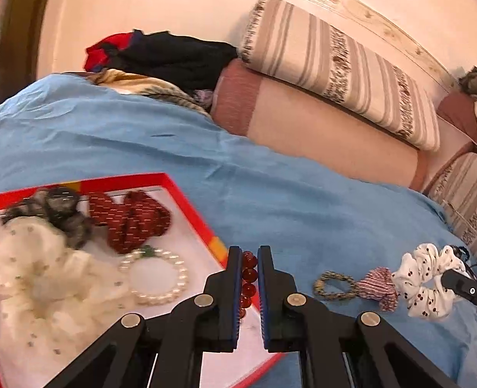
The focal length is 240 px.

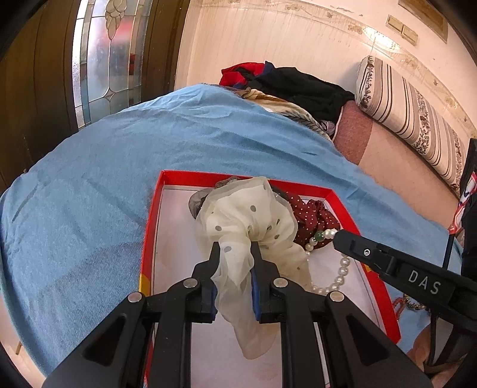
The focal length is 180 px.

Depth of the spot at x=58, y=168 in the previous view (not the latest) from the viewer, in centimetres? 27.5
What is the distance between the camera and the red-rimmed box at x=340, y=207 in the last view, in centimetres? 25.8
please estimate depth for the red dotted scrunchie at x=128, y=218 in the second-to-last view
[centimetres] 22.0
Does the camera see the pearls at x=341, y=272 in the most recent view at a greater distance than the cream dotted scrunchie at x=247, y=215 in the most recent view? yes
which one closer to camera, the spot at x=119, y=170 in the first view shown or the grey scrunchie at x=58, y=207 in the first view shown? grey scrunchie at x=58, y=207 in the first view shown
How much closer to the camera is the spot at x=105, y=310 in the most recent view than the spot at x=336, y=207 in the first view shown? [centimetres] 33.6
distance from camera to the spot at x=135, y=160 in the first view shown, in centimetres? 35.7
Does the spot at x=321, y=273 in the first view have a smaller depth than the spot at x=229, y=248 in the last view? no
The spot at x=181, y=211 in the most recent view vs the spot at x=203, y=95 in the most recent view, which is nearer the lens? spot at x=181, y=211 in the most recent view
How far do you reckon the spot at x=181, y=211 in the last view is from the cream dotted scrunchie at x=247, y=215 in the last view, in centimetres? 10.6
